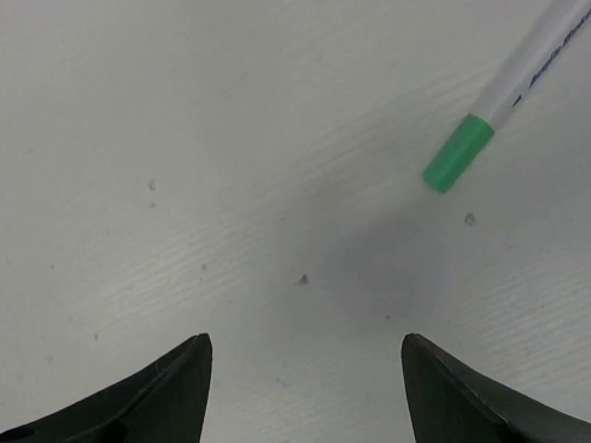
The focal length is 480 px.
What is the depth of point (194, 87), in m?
0.21
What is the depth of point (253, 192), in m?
0.21
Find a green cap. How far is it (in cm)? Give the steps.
Pixel: (473, 134)
Edge pixels: (430, 187), (484, 120)
Size in the image = √((484 − 430)² + (187 − 120)²) = 86 px
Real size ≈ 3.3 cm
Depth = focal length × real size ÷ size in the image = 480 × 3.3 ÷ 86 = 18.4 cm
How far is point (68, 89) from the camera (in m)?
0.22
